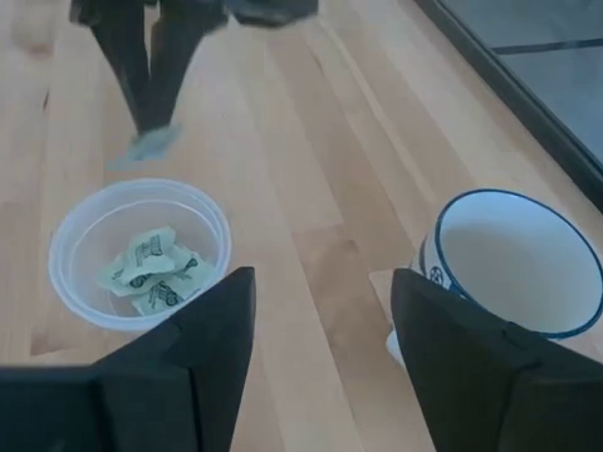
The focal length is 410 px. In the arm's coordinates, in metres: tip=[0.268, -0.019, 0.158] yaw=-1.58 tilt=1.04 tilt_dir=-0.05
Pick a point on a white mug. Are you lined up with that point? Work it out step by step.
White mug: pixel (514, 271)
Spot straight below the gripper: (282, 435)
Gap right in the picture ≈ 0.132 m
Gap up in the picture ≈ 0.076 m
Picture right, in the arm's axes = (cos(yaw), sin(yaw)) = (cos(-1.58), sin(-1.58)) = (-0.009, -1.000)
Picture up, in the arm's axes = (-sin(yaw), cos(yaw)) = (1.000, -0.009)
Move = gap right * picture right + gap up * picture up = 0.132 * (-0.009, -1.000) + 0.076 * (1.000, -0.009) = (0.075, -0.133) m
New position = tip + move = (0.268, -0.019) + (0.075, -0.133) = (0.343, -0.152) m
Distance to move = sqrt(0.075^2 + (-0.133)^2) = 0.153 m
Lined up (within 0.02 m)? 0.153 >= 0.02, so no
